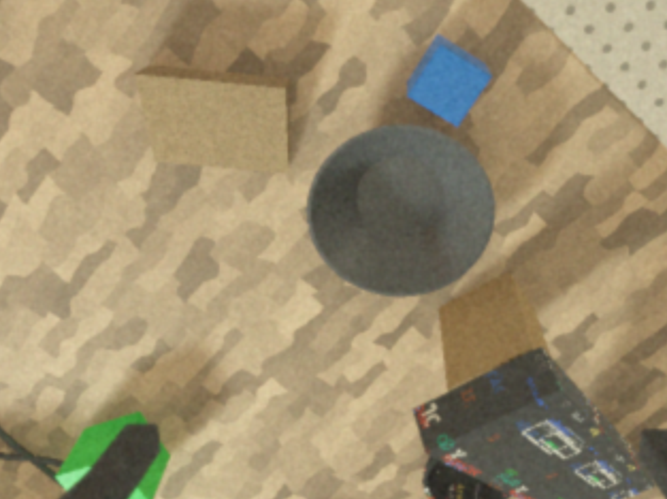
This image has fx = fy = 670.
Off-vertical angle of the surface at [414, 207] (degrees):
90
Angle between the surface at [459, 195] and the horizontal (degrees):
46
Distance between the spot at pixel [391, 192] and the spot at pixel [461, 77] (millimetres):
89
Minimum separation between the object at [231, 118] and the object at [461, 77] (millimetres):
65
